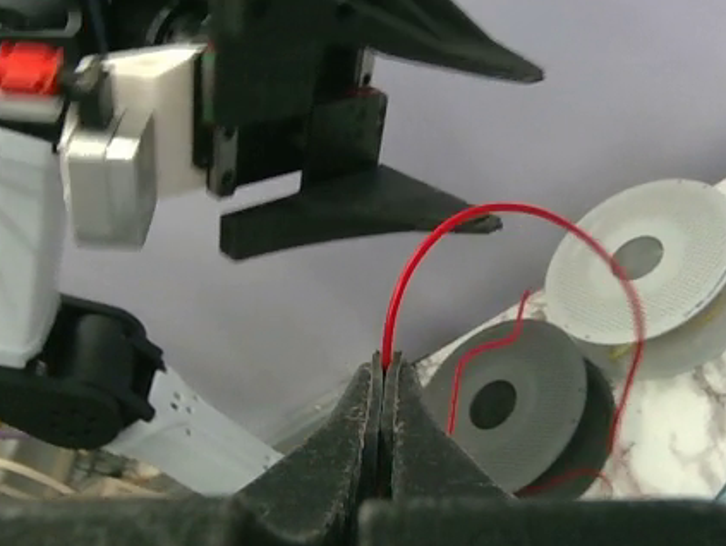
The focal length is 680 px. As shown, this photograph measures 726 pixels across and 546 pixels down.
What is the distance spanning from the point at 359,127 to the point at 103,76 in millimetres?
118

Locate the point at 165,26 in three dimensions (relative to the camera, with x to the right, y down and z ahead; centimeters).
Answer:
(-8.8, -11.1, 31.2)

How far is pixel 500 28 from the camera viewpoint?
644 mm

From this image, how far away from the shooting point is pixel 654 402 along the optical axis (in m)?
0.606

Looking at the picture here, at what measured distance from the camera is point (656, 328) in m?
0.574

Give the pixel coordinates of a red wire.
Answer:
(423, 254)

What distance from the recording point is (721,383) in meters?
0.571

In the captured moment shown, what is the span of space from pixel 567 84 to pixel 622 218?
150 millimetres

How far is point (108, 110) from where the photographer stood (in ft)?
0.806

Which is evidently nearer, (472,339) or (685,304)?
(685,304)

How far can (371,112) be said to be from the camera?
326 mm

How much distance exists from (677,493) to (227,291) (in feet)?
1.790

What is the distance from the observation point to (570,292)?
670 mm

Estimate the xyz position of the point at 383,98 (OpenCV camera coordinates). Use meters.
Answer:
(0.011, -0.085, 0.330)

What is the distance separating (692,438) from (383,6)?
47.1 cm

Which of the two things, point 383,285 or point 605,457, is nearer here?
point 605,457

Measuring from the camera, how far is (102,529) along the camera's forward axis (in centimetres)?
3.4
